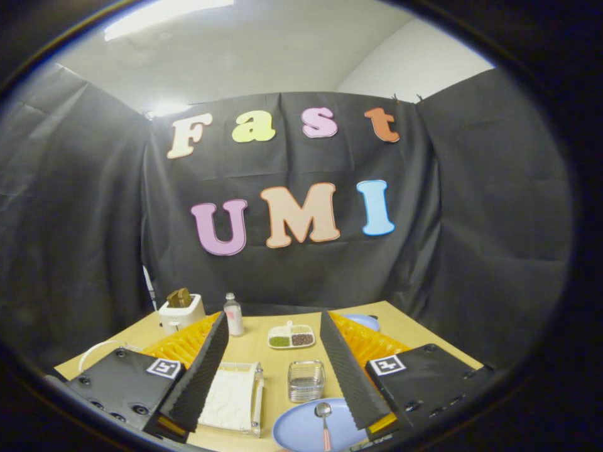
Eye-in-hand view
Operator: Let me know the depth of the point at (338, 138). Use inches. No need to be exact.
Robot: It's roughly 38in from the lens.
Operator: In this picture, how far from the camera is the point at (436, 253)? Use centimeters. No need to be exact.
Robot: Its depth is about 96cm.
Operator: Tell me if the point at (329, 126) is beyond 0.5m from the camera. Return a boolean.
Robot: true
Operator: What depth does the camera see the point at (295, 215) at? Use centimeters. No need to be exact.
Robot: Approximately 94cm.
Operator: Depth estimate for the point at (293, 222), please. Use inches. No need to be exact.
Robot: Looks like 37in.
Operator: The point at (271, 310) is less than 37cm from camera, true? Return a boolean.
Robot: false
